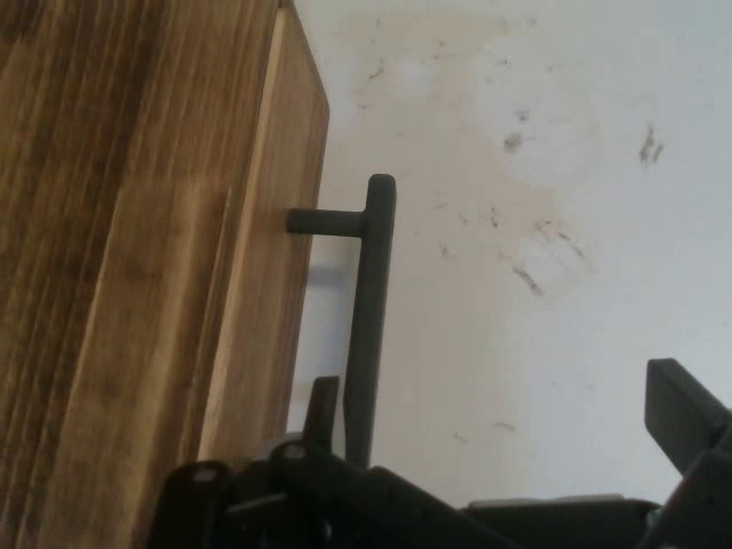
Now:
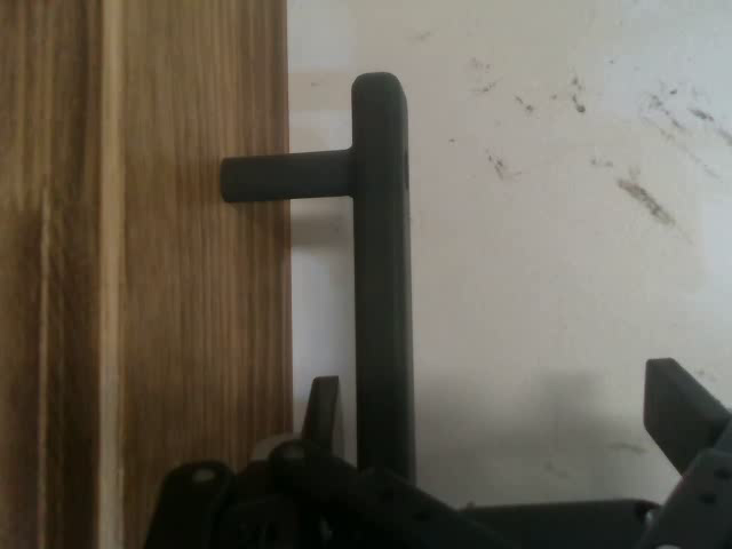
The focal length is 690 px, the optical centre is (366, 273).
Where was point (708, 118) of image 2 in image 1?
[567, 238]
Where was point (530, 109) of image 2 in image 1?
[465, 221]
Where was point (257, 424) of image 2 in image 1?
[279, 374]
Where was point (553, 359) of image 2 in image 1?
[465, 369]
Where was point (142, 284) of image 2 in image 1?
[255, 248]
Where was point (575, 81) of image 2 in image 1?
[493, 209]
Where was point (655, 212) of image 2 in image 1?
[533, 287]
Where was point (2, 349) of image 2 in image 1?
[196, 254]
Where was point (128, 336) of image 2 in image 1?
[247, 269]
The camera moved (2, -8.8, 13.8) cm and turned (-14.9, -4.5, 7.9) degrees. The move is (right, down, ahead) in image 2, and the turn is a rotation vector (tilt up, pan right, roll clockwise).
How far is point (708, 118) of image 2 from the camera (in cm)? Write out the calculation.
Match in image 1: (567, 238)
Lens distortion: small
Without the rotation = (567, 238) rotated by (14.9, 4.5, -7.9) degrees = (620, 14)
Shift in y = 14 - 118 = -104 px
Pixels from centre = 14 - 273 = -259 px
Depth = (focal length · move down - pixels from centre · move ahead) / shift = (690 · (-8.8) - (-259) · 13.8) / (-104) = (-6072 - (-3574.2)) / (-104) = -2497.8 / (-104) = 24.0 cm
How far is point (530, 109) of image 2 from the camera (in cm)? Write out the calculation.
Match in image 1: (465, 221)
Lens distortion: small
Without the rotation = (465, 221) rotated by (14.9, 4.5, -7.9) degrees = (507, 12)
Shift in y = 12 - 109 = -97 px
Pixels from centre = 12 - 273 = -261 px
Depth = (focal length · move down - pixels from centre · move ahead) / shift = (690 · (-8.8) - (-261) · 13.8) / (-97) = (-6072 - (-3601.8)) / (-97) = -2470.2 / (-97) = 25.5 cm
